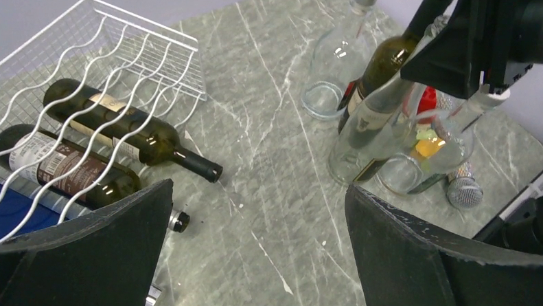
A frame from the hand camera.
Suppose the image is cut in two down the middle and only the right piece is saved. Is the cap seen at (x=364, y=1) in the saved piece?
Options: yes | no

yes

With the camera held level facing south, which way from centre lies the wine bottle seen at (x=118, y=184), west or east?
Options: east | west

east

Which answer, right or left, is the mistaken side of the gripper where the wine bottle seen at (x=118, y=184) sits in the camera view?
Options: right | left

right

